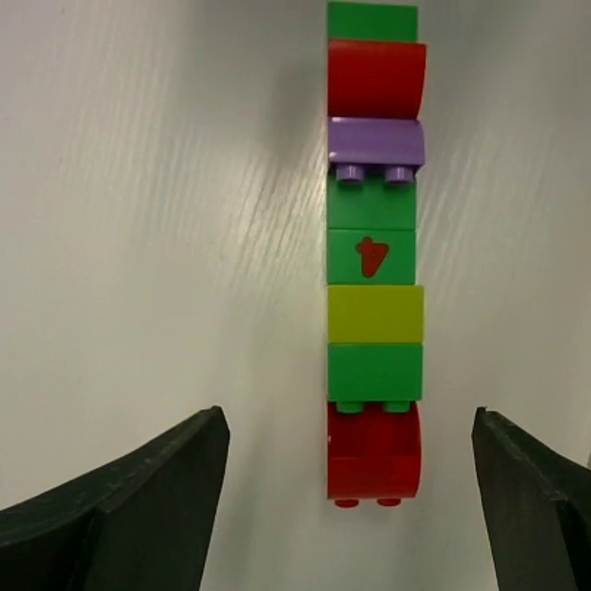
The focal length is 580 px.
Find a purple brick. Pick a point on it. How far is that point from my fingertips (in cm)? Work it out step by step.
Where the fingertips would meet: pixel (348, 423), depth ≈ 14.9 cm
Purple brick: pixel (389, 145), depth ≈ 18.5 cm
Forward = object depth − fingertip depth = 18.5 − 14.9 = 3.6 cm
Right of the fingertips ≈ 1.2 cm
Down from the fingertips ≈ -8.5 cm
Straight-line distance = √(forward² + right² + down²) = √(3.6² + 1.2² + (-8.5)²) = 9.3 cm
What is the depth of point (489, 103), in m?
0.25
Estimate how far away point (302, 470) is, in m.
0.25
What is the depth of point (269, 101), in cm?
23.7
